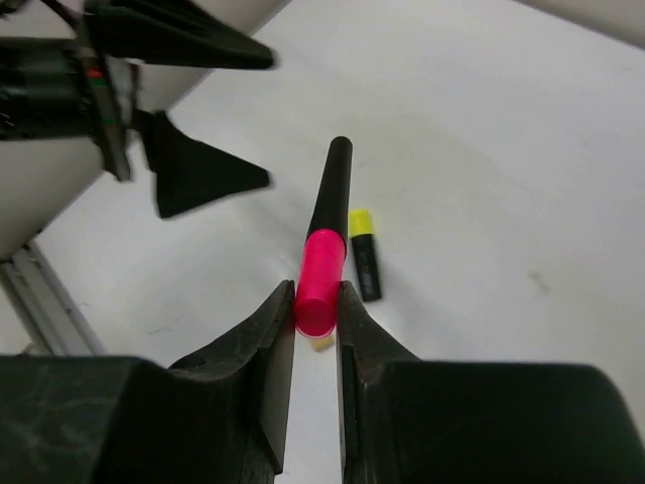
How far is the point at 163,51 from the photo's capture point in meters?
0.188

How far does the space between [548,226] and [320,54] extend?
1.276 ft

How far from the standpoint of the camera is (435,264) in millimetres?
423

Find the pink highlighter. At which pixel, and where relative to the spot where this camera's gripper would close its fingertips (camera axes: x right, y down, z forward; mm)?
(326, 264), offset (4, -10, -10)

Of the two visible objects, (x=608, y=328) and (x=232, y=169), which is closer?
(x=232, y=169)

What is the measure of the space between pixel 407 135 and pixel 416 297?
0.205m

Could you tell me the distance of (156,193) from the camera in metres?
0.256

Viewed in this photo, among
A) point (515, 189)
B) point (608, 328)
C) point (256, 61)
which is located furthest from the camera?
point (515, 189)

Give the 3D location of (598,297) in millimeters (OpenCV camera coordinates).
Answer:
(256, 56, 375)

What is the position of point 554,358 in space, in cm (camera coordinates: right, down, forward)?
(20.9, 11.1, 36.6)

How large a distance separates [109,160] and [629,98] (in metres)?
0.526

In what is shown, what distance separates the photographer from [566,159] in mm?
433

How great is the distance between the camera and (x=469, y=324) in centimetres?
39.3

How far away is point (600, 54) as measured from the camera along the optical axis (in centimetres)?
47.1

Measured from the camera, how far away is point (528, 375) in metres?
0.034

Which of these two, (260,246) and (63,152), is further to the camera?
(63,152)

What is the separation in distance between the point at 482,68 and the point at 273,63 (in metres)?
0.394

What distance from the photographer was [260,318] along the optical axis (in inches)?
4.11
